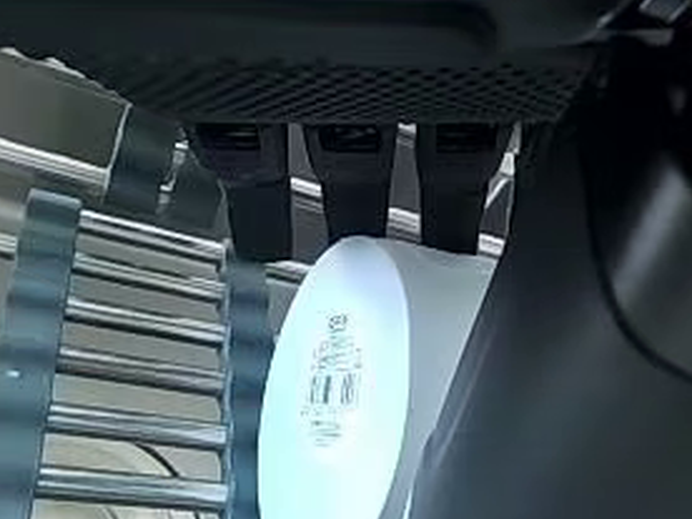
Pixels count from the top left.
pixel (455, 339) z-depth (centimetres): 11.6
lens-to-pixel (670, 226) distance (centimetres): 5.3
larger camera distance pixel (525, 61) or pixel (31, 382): pixel (31, 382)
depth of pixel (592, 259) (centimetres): 5.9
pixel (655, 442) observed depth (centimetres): 5.9
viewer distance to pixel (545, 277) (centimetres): 6.3
